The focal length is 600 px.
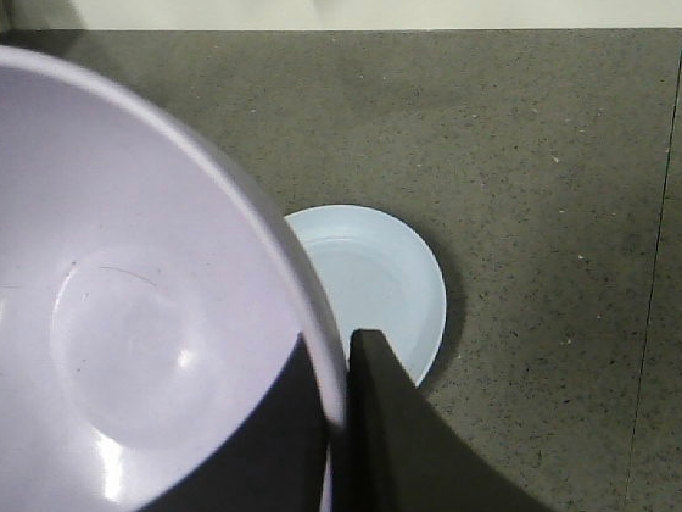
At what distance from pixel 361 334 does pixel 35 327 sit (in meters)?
0.095

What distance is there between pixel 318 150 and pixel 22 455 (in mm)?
525

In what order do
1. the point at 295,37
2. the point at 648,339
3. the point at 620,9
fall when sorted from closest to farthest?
the point at 648,339 < the point at 620,9 < the point at 295,37

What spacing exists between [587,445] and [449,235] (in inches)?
7.99

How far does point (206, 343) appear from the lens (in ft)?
0.492

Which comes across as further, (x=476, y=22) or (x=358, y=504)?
(x=476, y=22)

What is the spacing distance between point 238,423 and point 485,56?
1.994ft

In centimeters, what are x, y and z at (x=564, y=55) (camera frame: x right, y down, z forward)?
(23.7, -21.2, 62.7)

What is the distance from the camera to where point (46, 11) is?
97.5 centimetres

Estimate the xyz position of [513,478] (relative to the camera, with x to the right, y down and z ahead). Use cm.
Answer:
(11.7, 15.0, 41.4)

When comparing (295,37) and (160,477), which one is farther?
(295,37)

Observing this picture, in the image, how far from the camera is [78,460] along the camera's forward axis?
16.0 centimetres

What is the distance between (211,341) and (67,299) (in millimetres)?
41

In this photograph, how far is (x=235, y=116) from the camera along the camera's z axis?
2.395 ft

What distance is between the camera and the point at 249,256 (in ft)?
0.430

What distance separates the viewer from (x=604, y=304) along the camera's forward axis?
1.519 feet

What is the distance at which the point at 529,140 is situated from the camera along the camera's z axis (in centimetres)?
57.5

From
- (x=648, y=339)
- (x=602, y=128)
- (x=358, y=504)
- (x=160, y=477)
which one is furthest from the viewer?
(x=602, y=128)

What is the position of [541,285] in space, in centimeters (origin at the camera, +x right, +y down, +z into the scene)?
(16.2, 2.5, 48.6)

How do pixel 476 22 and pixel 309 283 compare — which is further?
pixel 476 22

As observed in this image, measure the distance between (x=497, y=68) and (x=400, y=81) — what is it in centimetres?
10.8

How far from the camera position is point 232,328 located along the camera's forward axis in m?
0.144

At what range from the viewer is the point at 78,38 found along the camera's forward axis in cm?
96.4
